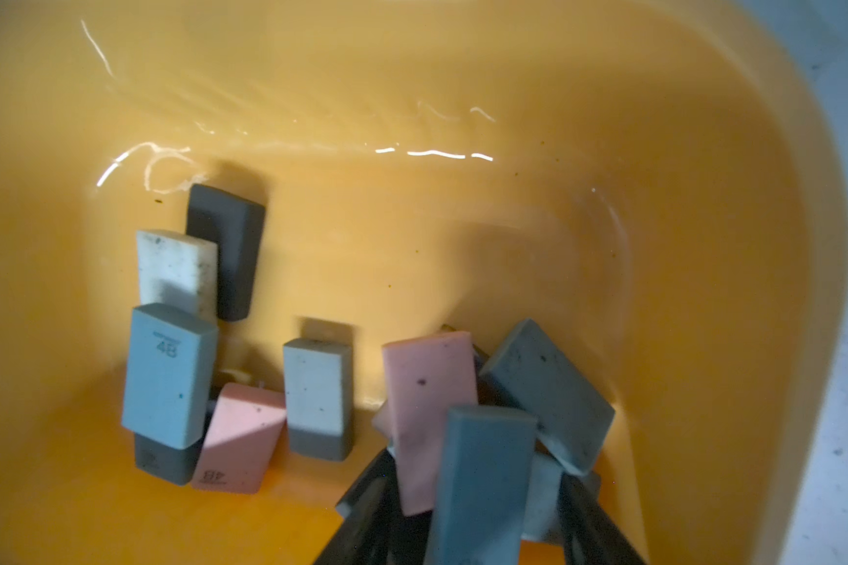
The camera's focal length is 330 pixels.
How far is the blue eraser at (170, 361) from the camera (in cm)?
12.1
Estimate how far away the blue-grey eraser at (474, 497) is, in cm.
8.5
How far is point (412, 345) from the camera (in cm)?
9.1
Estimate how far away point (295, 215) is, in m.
0.13
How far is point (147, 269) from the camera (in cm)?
11.6
